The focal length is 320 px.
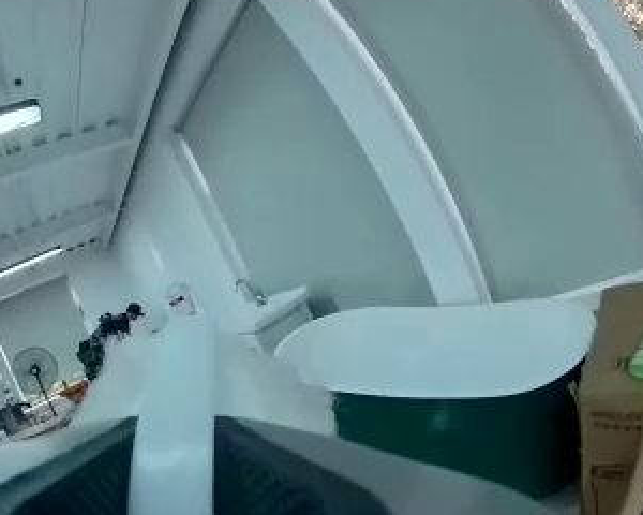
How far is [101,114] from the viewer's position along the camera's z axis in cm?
214.5

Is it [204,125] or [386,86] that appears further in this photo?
[204,125]

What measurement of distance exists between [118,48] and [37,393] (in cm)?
496.9

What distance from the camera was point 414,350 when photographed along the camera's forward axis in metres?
1.571

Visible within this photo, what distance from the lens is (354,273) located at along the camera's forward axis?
1.985 m

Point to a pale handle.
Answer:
(170,468)

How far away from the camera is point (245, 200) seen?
94.00 inches

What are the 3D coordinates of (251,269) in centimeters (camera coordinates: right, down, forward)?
(-56.4, 10.1, 265.4)

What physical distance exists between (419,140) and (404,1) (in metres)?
0.591

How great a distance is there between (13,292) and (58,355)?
1214 millimetres

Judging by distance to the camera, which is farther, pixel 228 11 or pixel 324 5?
pixel 228 11

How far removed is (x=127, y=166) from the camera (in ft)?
9.494

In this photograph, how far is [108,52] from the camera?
162.2cm

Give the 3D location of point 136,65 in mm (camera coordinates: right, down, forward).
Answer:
(-1287, -1501, 1931)

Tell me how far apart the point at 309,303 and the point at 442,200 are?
1.214 metres

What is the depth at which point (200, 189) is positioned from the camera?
2602mm

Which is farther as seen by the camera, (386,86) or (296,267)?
(296,267)

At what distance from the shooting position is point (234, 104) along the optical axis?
2054 millimetres
